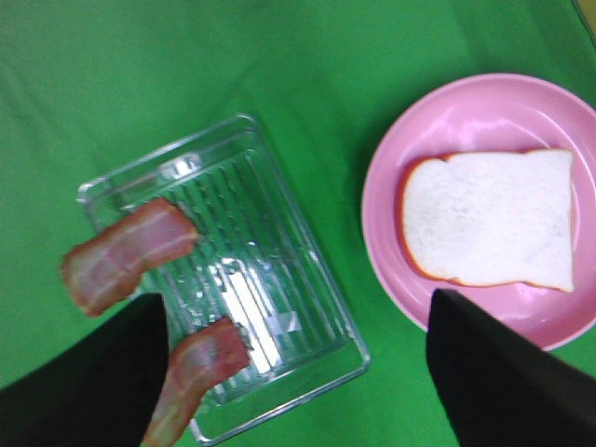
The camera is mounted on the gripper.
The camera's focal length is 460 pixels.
If the gripper closed right now aiming at the bacon strip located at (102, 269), on which side of the bacon strip, from the camera's view, would the gripper close, right or left?
Answer: right
If I crop the image to keep only what lies right of the gripper, will the bacon strip still be in the crop?
Answer: no
Which vertical edge of the picture, left or right, is furthest from the plate located at (495, 111)?
Answer: left
